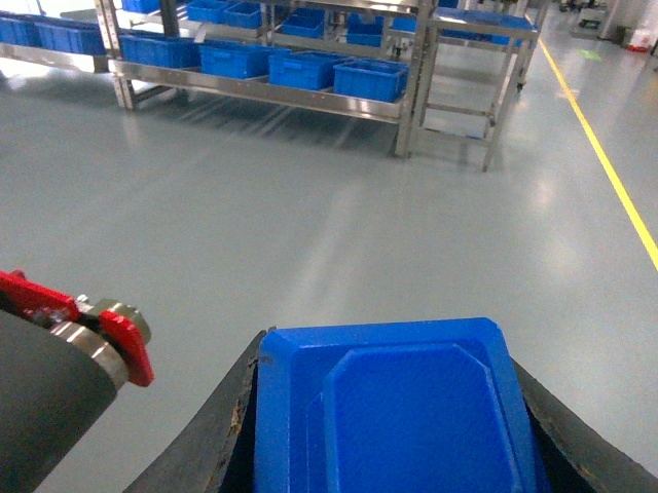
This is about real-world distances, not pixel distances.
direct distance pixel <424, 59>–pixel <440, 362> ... 2.593 metres
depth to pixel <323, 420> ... 0.064 metres
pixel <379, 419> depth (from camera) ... 0.065 metres
